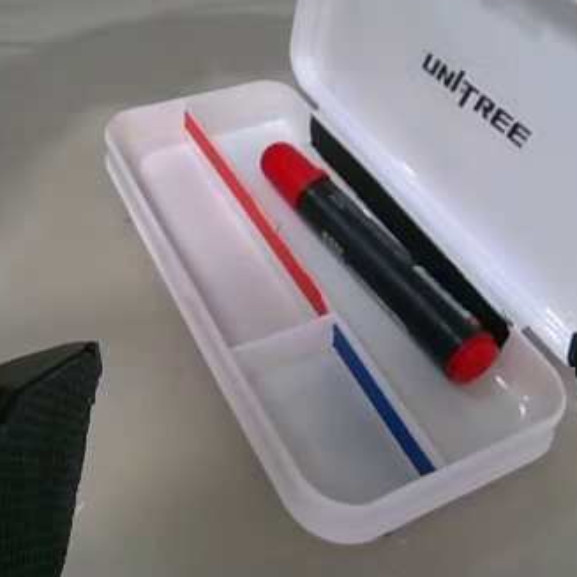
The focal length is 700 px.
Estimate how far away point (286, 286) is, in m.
0.267
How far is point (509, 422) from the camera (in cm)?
22.5
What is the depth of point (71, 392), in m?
0.091
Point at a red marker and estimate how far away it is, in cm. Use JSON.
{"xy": [447, 332], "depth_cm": 23.7}
